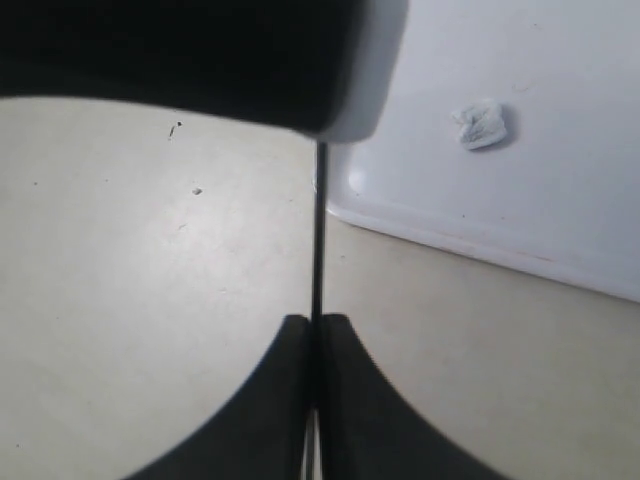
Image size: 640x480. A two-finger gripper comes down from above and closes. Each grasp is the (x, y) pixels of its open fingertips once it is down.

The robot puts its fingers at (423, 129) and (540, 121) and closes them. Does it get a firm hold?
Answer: Yes

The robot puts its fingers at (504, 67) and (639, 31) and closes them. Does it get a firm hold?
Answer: No

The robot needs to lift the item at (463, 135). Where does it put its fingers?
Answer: [[435, 136], [524, 113]]

